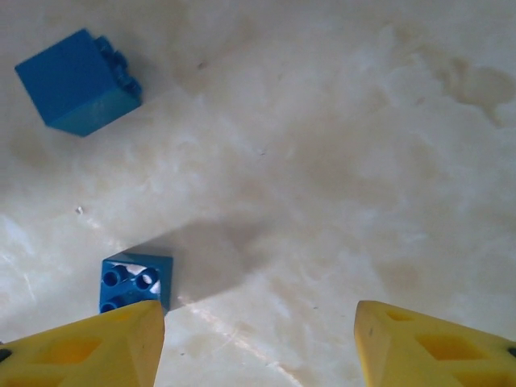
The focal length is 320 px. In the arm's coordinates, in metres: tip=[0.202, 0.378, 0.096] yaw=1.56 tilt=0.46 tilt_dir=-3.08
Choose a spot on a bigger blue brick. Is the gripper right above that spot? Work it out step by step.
Bigger blue brick: pixel (78, 81)
Going straight down, the gripper lands at: (263, 261)
Offset right in the picture ~ -0.086 m
Offset up in the picture ~ 0.089 m
Picture right, in the arm's axes = (cos(yaw), sin(yaw)) = (cos(1.56), sin(1.56)) = (0.011, 1.000)
Picture up, in the arm's axes = (-sin(yaw), cos(yaw)) = (-1.000, 0.011)
Move = offset right * picture right + offset up * picture up = -0.086 * (0.011, 1.000) + 0.089 * (-1.000, 0.011) = (-0.090, -0.085) m
New position = tip + move = (0.202, 0.378) + (-0.090, -0.085) = (0.112, 0.293) m
Length of the move = sqrt((-0.090)**2 + (-0.085)**2) = 0.124 m
Lined up (within 0.02 m)? 0.124 >= 0.02, so no
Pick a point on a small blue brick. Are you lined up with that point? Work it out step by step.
Small blue brick: pixel (135, 282)
Going straight down, the gripper lands at: (263, 261)
Offset right in the picture ~ -0.063 m
Offset up in the picture ~ -0.007 m
Picture right, in the arm's axes = (cos(yaw), sin(yaw)) = (cos(1.56), sin(1.56)) = (0.011, 1.000)
Picture up, in the arm's axes = (-sin(yaw), cos(yaw)) = (-1.000, 0.011)
Move = offset right * picture right + offset up * picture up = -0.063 * (0.011, 1.000) + (-0.007) * (-1.000, 0.011) = (0.006, -0.063) m
New position = tip + move = (0.202, 0.378) + (0.006, -0.063) = (0.208, 0.315) m
Length of the move = sqrt(0.006**2 + (-0.063)**2) = 0.063 m
Lined up (within 0.02 m)? 0.063 >= 0.02, so no
